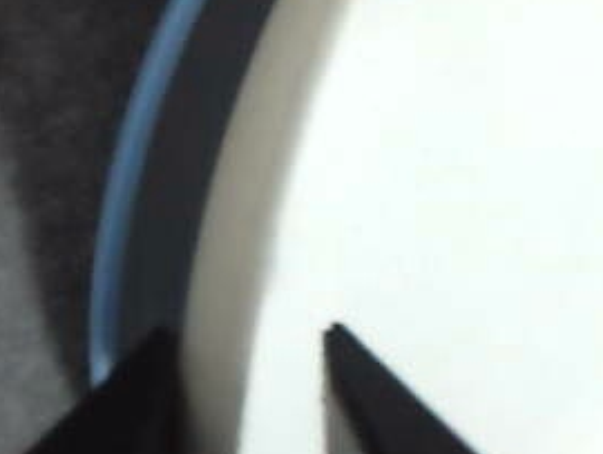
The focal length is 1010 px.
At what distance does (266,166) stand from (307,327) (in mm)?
66

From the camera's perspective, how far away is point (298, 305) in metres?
0.16

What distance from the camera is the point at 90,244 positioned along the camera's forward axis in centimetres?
16.3

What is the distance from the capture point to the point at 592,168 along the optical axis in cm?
20.5

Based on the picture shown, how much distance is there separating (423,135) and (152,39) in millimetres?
47

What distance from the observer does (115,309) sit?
16.5cm

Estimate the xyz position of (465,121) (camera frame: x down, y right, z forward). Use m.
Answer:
(-0.018, 0.028, 0.174)

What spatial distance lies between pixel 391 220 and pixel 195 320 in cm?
7.3

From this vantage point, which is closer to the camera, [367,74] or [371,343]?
[367,74]

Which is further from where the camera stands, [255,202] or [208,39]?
[208,39]

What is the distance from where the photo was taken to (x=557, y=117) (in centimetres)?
19.1

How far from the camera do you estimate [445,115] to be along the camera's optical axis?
0.17 metres

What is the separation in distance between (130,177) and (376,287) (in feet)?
0.15

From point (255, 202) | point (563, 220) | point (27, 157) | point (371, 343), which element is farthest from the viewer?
point (563, 220)

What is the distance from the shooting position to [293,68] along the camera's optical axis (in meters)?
0.10

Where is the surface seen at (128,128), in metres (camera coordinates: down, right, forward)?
(-0.015, -0.027, 0.158)

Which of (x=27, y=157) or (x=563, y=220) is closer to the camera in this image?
(x=27, y=157)

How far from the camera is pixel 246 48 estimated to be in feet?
0.51

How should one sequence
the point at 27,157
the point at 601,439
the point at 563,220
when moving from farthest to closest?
1. the point at 601,439
2. the point at 563,220
3. the point at 27,157

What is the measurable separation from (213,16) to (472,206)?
59 millimetres

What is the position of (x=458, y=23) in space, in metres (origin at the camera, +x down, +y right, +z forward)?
(-0.033, 0.026, 0.163)

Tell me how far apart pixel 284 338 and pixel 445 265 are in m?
0.04

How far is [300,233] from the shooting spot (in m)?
0.16
